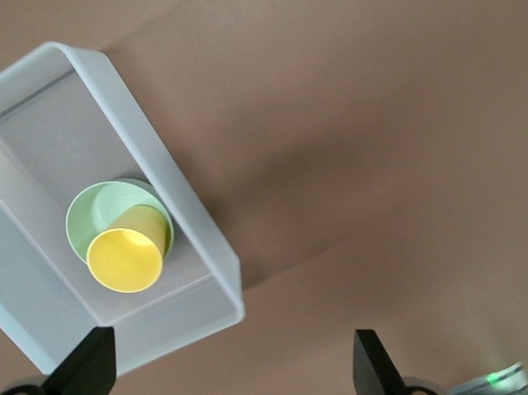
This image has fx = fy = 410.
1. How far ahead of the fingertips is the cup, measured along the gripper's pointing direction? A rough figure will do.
28 centimeters
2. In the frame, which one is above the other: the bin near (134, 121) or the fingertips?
the bin near (134, 121)
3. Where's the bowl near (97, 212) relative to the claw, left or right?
left
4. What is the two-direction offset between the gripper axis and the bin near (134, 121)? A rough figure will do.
left by 12 centimeters, up by 10 centimeters
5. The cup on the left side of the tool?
yes
